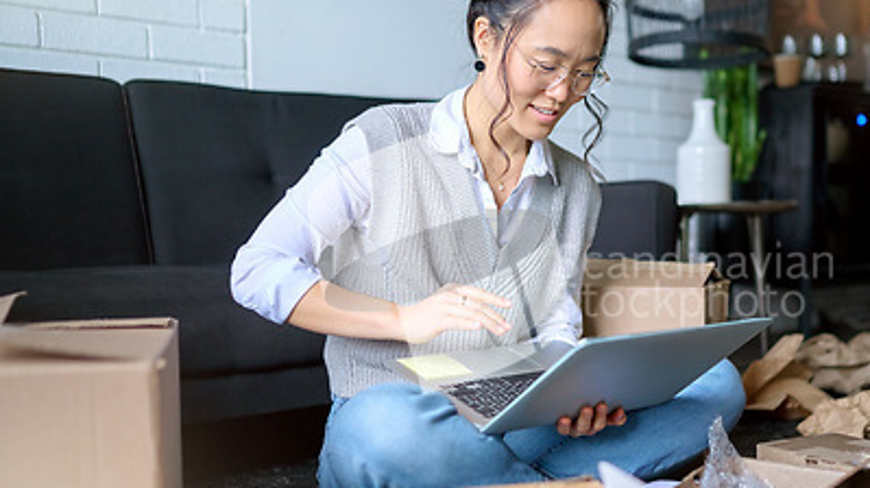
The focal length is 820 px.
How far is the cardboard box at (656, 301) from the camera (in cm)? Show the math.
Edge pixels: (582, 297), (728, 297)
Real size: about 26.7 cm
Size in pixels = 728 - 582 = 146 px
Depth = focal length * real size / size in pixels = 820 * 26.7 / 146 = 150.0 cm
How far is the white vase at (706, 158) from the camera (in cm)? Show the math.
Edge pixels: (702, 97), (701, 205)
Real size: about 36.2 cm
Size in pixels = sqrt((702 - 701)^2 + (205 - 97)^2) = 108 px
Depth = focal length * real size / size in pixels = 820 * 36.2 / 108 = 274.9 cm
